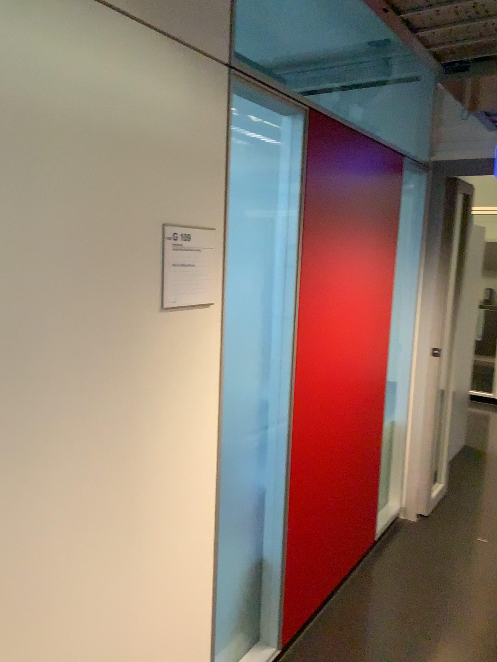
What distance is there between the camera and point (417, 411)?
3.32 metres

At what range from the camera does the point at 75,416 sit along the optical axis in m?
1.19

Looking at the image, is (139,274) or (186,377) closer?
(139,274)

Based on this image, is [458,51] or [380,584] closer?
[458,51]

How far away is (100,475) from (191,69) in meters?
1.03

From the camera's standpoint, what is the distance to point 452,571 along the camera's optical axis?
2.91m

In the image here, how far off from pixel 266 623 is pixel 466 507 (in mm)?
1964

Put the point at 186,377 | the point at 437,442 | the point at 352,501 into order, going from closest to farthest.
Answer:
the point at 186,377 → the point at 352,501 → the point at 437,442

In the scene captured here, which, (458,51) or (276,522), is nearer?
(458,51)

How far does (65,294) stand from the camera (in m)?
1.13

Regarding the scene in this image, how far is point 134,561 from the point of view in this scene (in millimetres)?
1406

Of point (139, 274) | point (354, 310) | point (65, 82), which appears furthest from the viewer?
point (354, 310)

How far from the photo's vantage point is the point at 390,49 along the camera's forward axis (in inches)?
124

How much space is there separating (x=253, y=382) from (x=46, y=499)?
1.01 m

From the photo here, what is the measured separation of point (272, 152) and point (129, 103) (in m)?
0.83

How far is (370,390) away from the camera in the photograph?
2754 millimetres

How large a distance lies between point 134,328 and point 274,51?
2.87 meters

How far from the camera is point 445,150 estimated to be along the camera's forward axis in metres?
3.10

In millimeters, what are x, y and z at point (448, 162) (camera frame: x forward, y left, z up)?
(3102, -1127, 906)

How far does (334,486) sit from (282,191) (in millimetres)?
1362

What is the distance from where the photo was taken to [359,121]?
3363 mm

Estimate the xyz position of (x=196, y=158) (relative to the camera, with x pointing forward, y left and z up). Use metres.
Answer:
(1.45, 0.13, 0.44)

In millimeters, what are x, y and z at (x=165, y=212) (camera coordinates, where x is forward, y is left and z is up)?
(1363, 202, 276)
